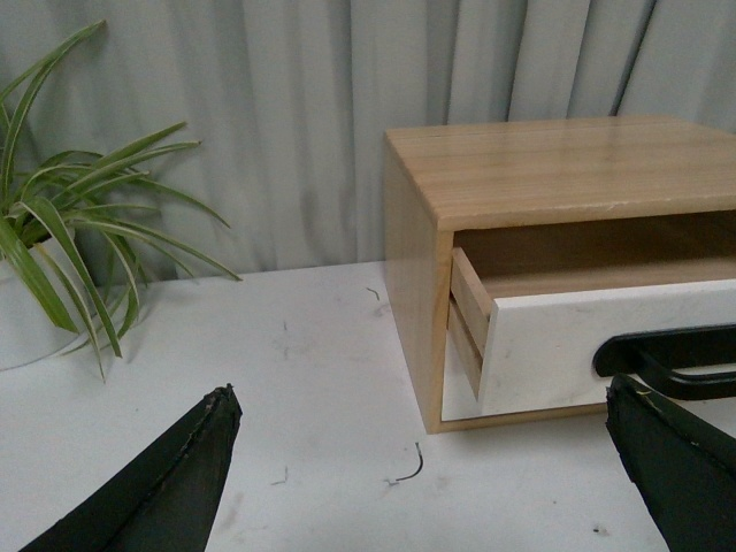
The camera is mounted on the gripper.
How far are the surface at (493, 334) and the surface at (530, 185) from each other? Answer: Around 0.150 metres.
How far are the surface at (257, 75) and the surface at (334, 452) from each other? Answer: Around 0.400 metres.
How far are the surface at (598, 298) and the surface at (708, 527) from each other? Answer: Around 0.172 metres.
